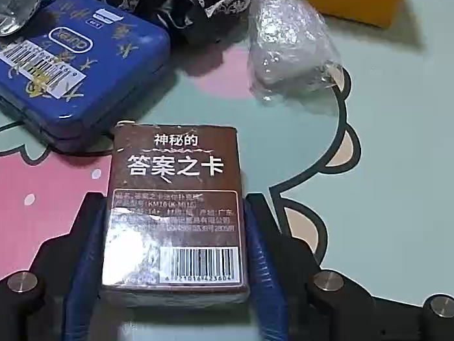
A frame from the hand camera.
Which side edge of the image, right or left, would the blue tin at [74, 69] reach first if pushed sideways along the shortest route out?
left
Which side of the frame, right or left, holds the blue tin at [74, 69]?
left
